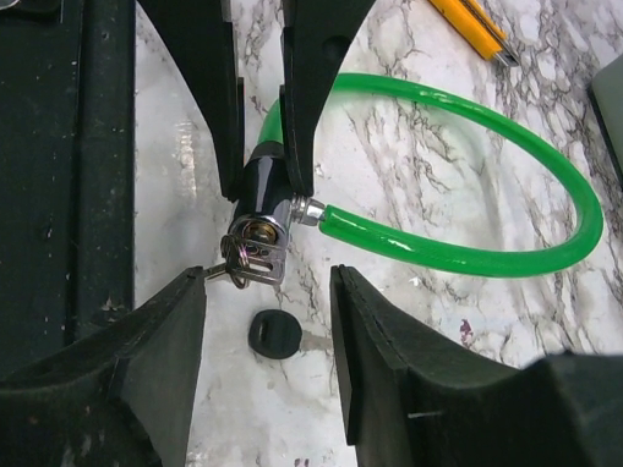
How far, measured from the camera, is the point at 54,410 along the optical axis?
0.056m

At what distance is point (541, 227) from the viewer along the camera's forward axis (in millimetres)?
379

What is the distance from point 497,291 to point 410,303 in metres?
0.074

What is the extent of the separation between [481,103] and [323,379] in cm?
25.8

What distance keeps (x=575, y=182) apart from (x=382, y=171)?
0.383 ft

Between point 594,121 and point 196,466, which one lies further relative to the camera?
point 594,121

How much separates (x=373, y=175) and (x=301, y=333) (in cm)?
12.1

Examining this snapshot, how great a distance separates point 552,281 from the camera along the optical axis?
0.368 meters

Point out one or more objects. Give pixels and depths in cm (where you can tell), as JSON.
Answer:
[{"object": "black-headed key", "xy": [276, 338], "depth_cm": 26.3}, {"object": "green cable", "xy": [481, 256]}]

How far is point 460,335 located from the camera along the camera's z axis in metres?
0.321

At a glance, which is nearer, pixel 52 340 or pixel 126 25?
pixel 52 340

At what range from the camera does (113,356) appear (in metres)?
0.081

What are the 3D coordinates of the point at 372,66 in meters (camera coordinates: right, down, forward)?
(0.045, -0.125, 0.355)

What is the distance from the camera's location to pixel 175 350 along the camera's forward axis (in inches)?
4.33

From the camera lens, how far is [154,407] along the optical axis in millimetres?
94

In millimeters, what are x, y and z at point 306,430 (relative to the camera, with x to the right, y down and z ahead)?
(-3, 107, 263)

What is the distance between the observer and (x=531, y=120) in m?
0.411

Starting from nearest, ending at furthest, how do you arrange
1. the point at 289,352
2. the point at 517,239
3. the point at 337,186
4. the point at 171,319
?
the point at 171,319
the point at 289,352
the point at 337,186
the point at 517,239
